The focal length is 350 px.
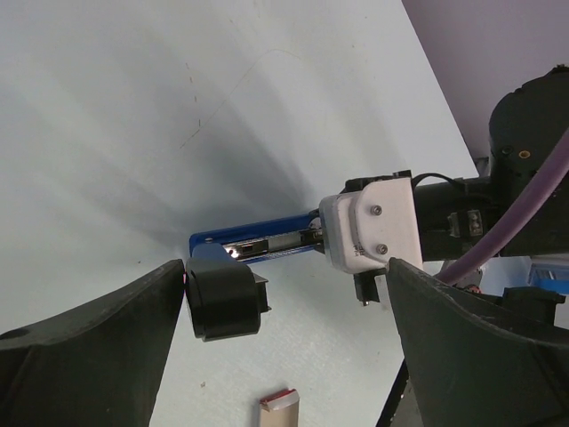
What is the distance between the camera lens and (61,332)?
0.08m

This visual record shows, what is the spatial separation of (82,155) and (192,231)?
9.4cm

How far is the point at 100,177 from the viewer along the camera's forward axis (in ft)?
0.77

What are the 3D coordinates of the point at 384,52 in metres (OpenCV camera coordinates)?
(0.126, -0.214, 0.449)

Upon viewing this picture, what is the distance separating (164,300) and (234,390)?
0.696ft

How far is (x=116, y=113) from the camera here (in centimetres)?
24.3

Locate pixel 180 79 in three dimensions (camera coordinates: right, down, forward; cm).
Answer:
(-8.5, -10.8, 27.2)

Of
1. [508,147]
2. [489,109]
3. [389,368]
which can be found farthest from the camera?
[489,109]

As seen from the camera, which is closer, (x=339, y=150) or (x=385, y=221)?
(x=385, y=221)

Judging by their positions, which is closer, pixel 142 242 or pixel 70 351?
pixel 70 351

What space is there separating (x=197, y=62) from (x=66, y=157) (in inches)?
4.98

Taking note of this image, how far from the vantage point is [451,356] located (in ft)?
0.30

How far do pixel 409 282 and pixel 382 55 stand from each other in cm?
40.3

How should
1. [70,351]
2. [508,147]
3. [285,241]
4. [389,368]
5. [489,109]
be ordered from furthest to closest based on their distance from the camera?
[489,109], [389,368], [285,241], [508,147], [70,351]

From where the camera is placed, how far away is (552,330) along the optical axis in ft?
0.24

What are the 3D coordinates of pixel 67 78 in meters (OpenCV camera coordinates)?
(-0.143, -0.089, 0.224)

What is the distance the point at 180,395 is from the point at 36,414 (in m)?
0.23

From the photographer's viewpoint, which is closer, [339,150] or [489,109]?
[339,150]

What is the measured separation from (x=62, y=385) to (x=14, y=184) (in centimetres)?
18.8

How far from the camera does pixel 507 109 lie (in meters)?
0.17

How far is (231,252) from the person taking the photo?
0.27m

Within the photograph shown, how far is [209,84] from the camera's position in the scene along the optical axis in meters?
0.29

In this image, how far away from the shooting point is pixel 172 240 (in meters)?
0.27
